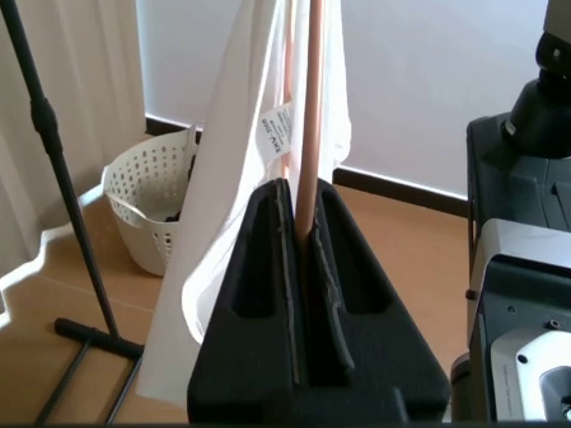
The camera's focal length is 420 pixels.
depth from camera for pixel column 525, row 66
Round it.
1.2 m
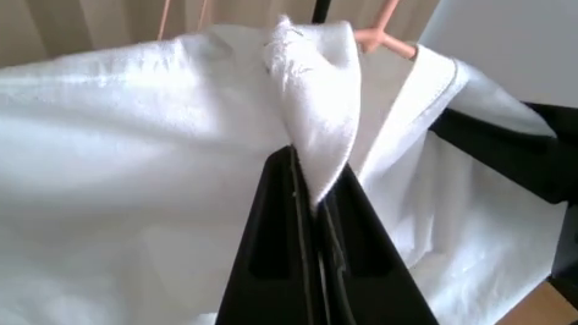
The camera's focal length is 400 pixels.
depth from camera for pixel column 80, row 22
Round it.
0.7 m
